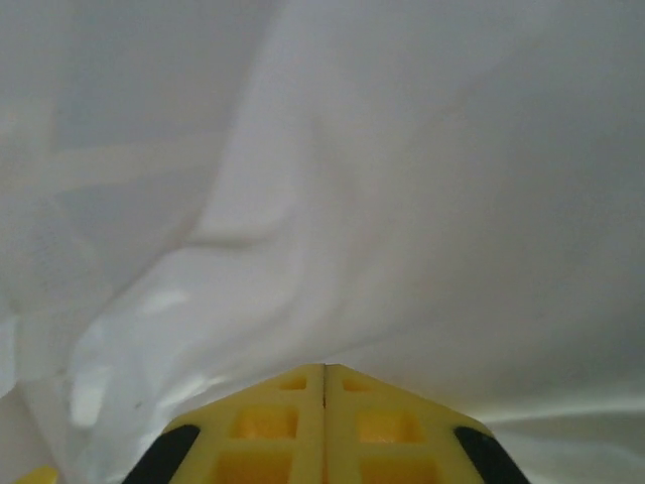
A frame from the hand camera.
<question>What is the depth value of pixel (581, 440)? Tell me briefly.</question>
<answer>About 0.108 meters.</answer>
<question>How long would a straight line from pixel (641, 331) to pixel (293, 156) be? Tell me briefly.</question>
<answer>Somewhere around 0.111 meters.</answer>
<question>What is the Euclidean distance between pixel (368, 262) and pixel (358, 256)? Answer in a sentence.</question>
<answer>It's about 0.004 meters.</answer>
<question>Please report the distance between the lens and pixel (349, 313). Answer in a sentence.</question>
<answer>It's 0.148 meters away.</answer>
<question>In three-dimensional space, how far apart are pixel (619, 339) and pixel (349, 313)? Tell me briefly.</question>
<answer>~0.081 meters</answer>
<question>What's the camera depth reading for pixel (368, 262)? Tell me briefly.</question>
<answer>Looks like 0.136 meters.</answer>
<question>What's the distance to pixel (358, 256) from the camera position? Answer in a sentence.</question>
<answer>It's 0.138 meters away.</answer>
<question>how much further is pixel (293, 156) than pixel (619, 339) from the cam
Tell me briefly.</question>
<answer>by 0.048 meters</answer>
